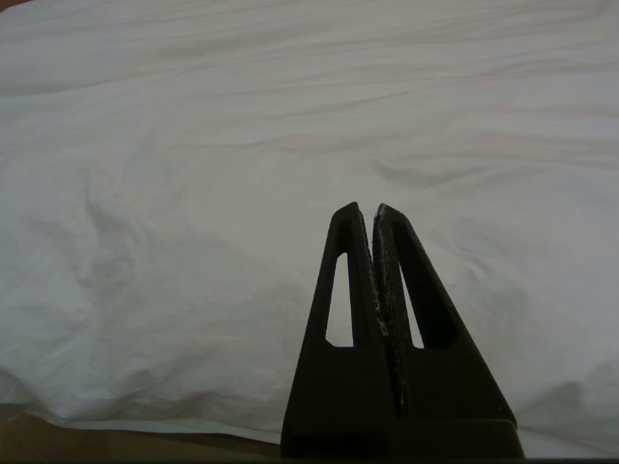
farther one between the surface at (429, 57) and the surface at (291, 228):
surface at (429, 57)
distance the surface at (170, 181) to the surface at (187, 45) (inches):
10.0
the surface at (170, 181) distance from lens (inches):
15.0
farther item, the surface at (575, 445) vs the surface at (530, 97):
surface at (530, 97)
distance to the surface at (187, 45) minus distance to the surface at (477, 197) (inches):
8.4
